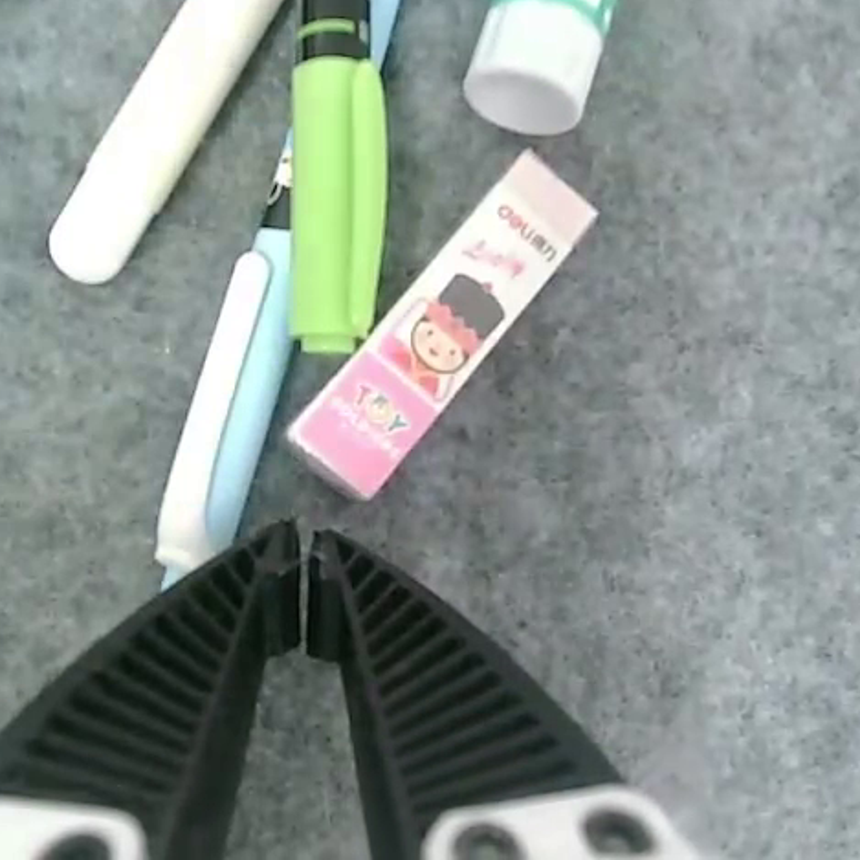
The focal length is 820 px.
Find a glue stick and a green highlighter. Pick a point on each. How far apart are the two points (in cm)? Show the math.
Glue stick: pixel (545, 55), depth ≈ 12.6 cm
Green highlighter: pixel (338, 184), depth ≈ 11.5 cm
Gap across the image ≈ 3.8 cm
Depth gap = 12.6 - 11.5 = 1.1 cm
Total distance = sqrt(gap across the image^2 + depth gap^2) = sqrt(3.8^2 + 1.1^2) = 4.0 cm
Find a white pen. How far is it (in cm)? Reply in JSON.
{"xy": [160, 134], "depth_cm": 12.4}
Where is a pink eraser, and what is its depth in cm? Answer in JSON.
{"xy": [444, 330], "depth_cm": 12.4}
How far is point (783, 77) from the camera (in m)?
0.157
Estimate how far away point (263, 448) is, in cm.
13.2
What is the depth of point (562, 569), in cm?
14.4
